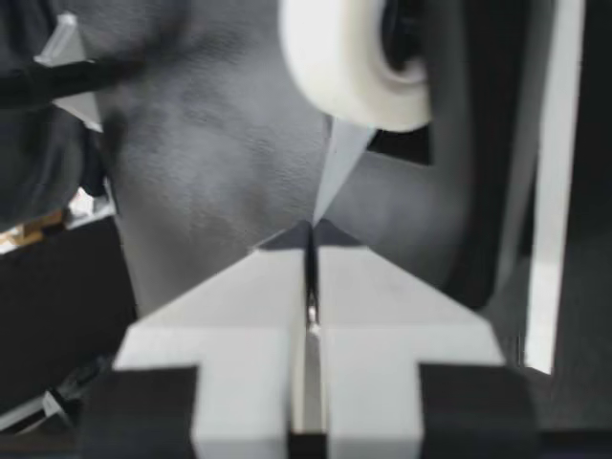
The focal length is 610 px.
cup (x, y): Cup not found
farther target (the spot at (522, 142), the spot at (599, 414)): spot at (599, 414)
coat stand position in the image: Not visible
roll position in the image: (354, 57)
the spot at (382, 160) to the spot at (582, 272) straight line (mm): 71
